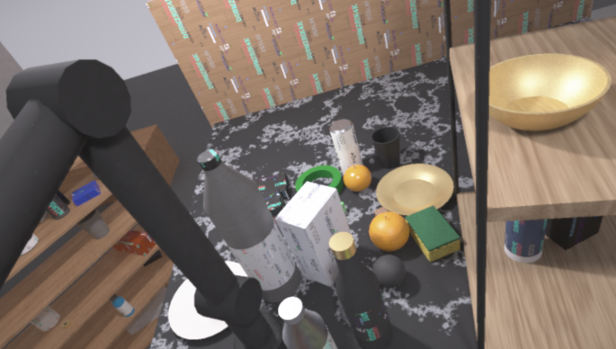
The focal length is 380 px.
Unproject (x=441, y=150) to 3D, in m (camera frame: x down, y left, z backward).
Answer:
(-0.055, -0.316, -0.892)

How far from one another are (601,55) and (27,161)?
0.591 m

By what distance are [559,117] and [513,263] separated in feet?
1.139

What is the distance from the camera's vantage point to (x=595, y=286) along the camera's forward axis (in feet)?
1.747

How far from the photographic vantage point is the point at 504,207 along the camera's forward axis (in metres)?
0.316

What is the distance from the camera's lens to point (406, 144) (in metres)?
0.948

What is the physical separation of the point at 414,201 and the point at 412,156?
161 mm

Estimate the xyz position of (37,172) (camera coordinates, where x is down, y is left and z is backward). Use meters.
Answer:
(-0.001, 0.202, -0.294)

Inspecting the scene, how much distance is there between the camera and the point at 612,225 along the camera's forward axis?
1.962 feet

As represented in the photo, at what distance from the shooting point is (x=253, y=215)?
0.579m

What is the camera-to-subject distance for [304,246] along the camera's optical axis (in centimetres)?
63.9

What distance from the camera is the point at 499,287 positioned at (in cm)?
57.5

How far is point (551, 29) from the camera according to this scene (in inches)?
20.69

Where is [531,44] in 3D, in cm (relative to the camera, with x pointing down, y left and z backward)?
(-17.5, -30.2, -51.0)

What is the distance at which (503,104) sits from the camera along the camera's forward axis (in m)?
0.415
